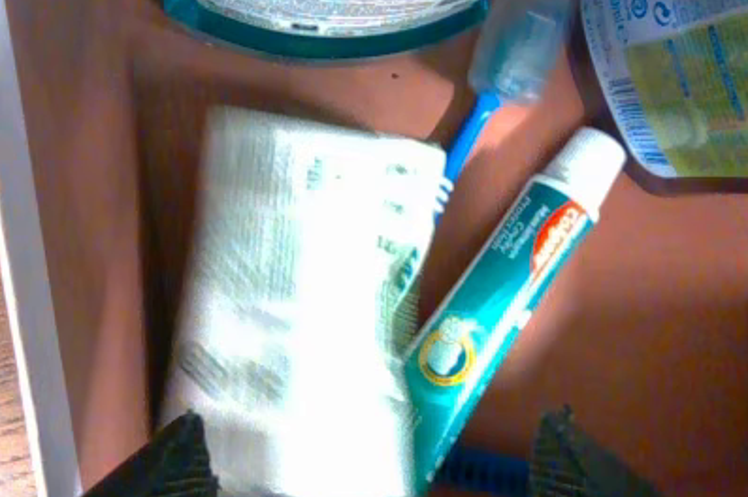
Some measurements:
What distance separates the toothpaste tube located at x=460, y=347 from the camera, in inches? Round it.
about 6 in
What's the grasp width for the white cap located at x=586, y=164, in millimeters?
about 17 mm
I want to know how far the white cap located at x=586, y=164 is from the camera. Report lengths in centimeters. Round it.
about 17 cm
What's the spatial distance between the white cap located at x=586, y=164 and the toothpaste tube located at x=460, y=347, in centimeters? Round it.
about 6 cm
